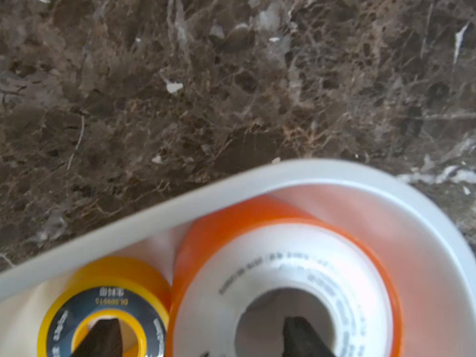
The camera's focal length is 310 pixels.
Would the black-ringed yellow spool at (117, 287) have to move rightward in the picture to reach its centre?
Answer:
yes
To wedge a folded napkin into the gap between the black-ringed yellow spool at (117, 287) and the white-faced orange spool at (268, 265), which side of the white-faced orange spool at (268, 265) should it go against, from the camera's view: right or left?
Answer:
left
